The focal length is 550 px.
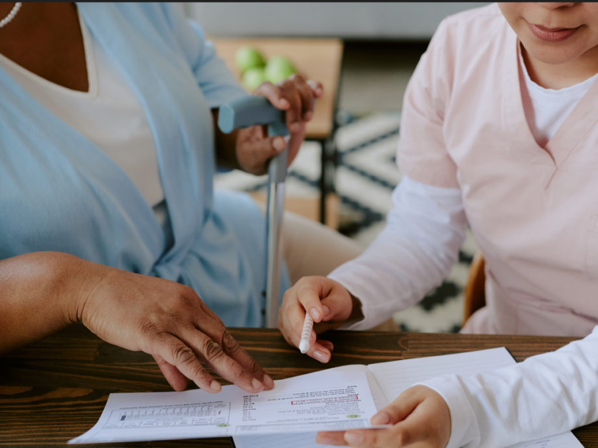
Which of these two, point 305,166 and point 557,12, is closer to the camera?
point 557,12

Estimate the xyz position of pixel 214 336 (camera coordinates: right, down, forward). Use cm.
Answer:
(-10, 13, 63)

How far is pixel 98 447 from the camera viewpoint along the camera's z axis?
1.86 feet

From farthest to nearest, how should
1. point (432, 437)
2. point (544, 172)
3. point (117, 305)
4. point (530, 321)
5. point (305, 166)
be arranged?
point (305, 166) → point (530, 321) → point (544, 172) → point (117, 305) → point (432, 437)

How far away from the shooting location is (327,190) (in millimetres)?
2053

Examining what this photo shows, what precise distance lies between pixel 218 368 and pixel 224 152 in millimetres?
628

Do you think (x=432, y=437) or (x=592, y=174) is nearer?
(x=432, y=437)

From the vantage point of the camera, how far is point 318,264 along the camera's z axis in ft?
3.90

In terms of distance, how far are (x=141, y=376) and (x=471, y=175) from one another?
55 cm

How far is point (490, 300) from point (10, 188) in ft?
2.65

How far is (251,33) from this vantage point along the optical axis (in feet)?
10.5

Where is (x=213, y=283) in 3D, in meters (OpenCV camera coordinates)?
(-0.16, 0.11, 1.04)

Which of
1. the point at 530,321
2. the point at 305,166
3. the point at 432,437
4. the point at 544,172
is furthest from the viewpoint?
the point at 305,166

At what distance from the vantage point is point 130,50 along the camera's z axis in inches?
39.3

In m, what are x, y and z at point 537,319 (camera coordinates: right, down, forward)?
(0.39, 0.16, 0.90)

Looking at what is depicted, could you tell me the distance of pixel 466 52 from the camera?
0.82 metres

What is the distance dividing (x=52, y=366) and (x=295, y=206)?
1.55 m

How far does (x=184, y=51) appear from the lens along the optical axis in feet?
3.87

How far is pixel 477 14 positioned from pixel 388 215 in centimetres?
37

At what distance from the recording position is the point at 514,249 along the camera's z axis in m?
0.83

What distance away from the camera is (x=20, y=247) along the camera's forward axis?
0.79m

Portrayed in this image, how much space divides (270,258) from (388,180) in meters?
1.66
